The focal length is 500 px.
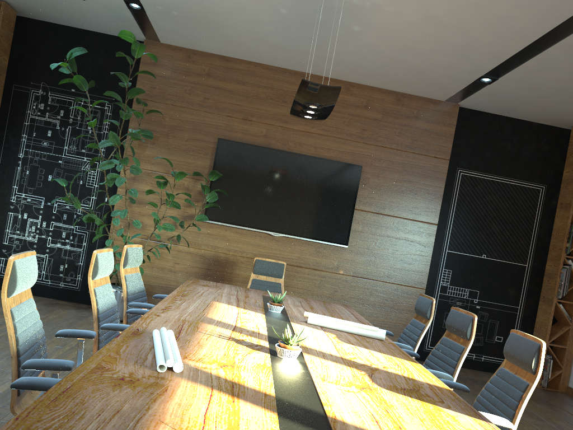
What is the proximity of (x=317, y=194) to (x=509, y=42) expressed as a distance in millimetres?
2965

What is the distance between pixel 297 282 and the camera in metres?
6.94

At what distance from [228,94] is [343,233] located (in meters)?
2.48

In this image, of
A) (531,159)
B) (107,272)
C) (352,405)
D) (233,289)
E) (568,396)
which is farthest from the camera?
(531,159)

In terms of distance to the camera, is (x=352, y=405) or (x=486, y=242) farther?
(x=486, y=242)

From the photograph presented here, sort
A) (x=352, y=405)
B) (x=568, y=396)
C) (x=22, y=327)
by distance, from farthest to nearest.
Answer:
(x=568, y=396)
(x=22, y=327)
(x=352, y=405)

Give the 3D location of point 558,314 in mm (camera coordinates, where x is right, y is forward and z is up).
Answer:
(3820, 6955, -1080)

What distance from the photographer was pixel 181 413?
168 cm

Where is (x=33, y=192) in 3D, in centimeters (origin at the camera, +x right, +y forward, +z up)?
(-346, 677, 62)

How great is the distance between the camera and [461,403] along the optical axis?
7.98ft

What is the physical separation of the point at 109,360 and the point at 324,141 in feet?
17.5

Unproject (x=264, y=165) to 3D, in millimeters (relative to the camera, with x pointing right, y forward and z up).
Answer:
(-303, 6804, 994)

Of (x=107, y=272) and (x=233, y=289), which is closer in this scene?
(x=107, y=272)

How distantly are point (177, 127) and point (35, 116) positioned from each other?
194cm

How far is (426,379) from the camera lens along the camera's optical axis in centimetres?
278

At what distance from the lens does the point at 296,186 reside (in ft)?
22.4

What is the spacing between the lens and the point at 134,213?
22.2 ft

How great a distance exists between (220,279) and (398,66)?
3597 millimetres

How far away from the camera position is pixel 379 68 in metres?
6.23

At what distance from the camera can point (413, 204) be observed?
7.03 m

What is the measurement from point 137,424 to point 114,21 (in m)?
6.04

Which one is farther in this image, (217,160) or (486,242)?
(486,242)

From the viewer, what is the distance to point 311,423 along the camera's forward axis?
1822 mm
